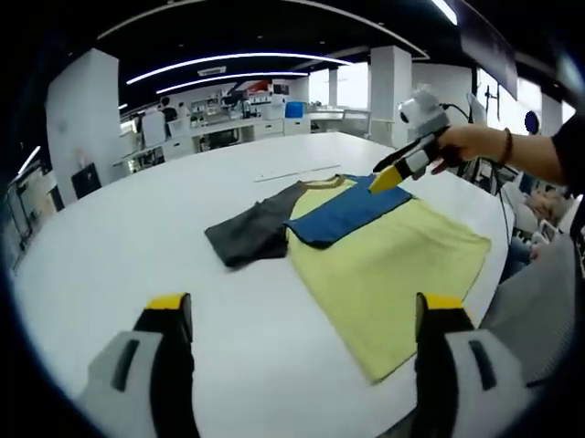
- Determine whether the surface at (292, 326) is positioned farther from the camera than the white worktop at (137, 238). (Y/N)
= N
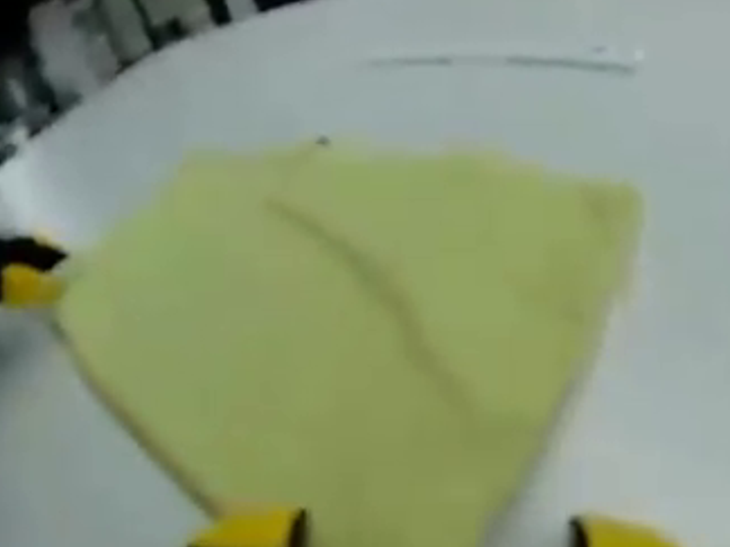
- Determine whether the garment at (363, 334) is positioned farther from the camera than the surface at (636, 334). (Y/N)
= Y
